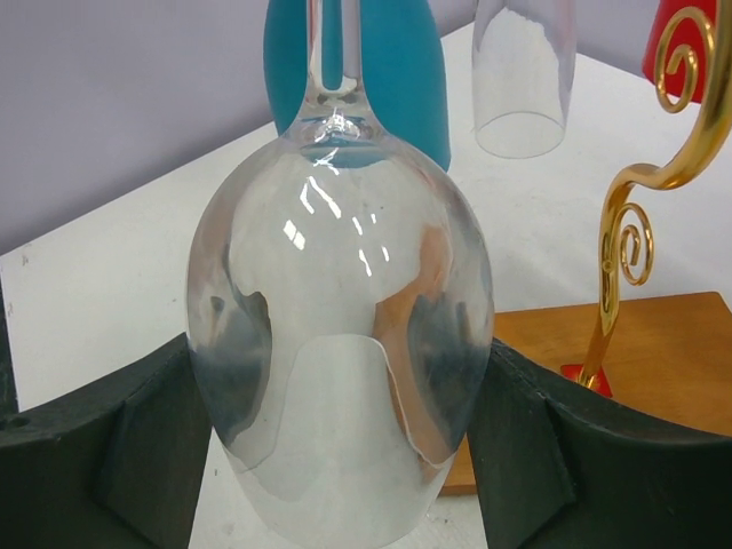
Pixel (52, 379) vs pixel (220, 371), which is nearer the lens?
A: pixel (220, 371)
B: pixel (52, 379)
A
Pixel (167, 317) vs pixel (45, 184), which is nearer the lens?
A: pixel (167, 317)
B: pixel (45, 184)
A
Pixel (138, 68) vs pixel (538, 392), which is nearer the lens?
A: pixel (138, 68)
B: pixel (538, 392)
B
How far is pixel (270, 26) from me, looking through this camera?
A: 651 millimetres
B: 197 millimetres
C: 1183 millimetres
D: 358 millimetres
B
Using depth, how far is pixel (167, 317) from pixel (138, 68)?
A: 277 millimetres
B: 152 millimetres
A
